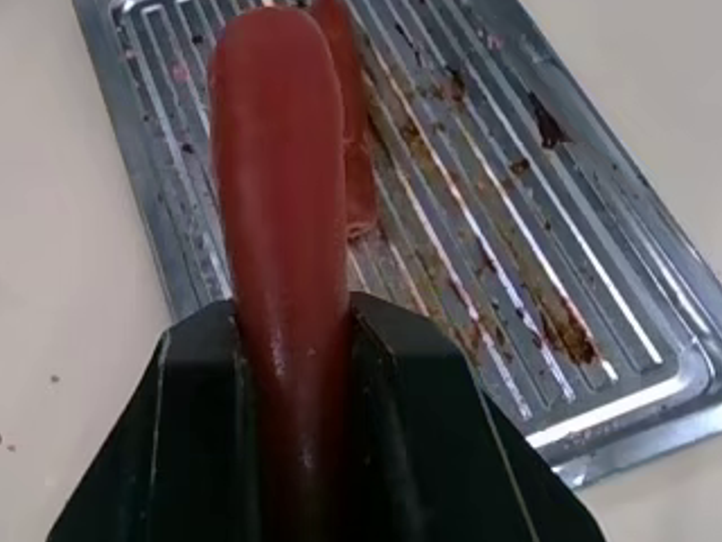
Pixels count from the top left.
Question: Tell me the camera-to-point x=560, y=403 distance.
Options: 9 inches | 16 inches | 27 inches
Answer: 9 inches

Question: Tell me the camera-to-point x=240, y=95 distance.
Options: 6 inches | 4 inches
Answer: 4 inches

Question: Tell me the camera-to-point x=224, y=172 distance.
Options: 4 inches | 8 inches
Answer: 4 inches

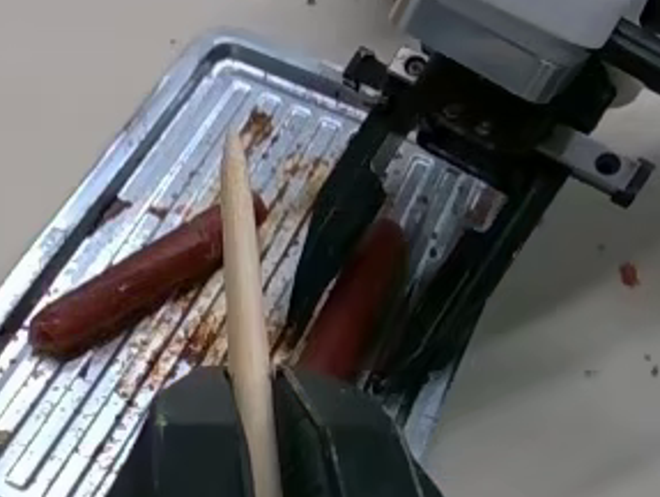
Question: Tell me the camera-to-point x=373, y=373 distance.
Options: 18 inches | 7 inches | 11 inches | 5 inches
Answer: 11 inches

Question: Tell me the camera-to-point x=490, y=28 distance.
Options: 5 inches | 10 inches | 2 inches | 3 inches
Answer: 10 inches

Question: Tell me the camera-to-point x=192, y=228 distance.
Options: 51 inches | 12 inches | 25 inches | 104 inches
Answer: 12 inches

